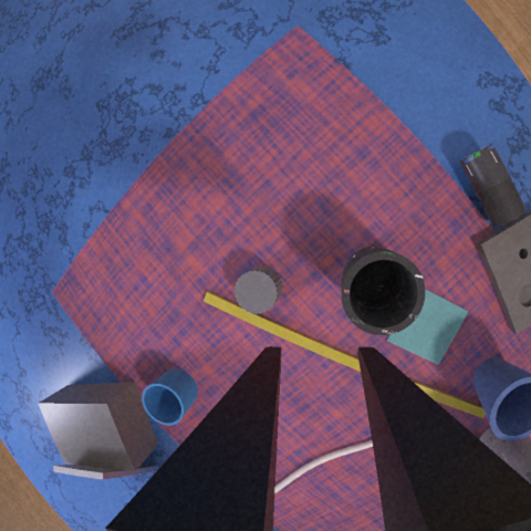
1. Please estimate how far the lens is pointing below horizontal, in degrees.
77
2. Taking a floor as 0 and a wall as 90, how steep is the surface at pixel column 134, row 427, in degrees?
90
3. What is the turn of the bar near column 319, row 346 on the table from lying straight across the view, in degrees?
23
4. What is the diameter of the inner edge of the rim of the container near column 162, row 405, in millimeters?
38
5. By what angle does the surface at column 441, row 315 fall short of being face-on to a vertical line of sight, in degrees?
0
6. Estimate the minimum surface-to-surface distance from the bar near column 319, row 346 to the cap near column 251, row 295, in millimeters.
8
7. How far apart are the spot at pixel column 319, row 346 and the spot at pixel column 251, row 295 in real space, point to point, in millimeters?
75
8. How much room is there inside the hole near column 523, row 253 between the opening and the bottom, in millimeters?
8
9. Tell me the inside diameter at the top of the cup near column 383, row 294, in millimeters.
43
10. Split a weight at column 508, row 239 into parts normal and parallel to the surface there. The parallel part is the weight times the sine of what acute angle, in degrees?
0
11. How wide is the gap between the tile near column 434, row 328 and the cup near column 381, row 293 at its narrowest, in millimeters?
14
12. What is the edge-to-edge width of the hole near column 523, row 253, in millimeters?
9
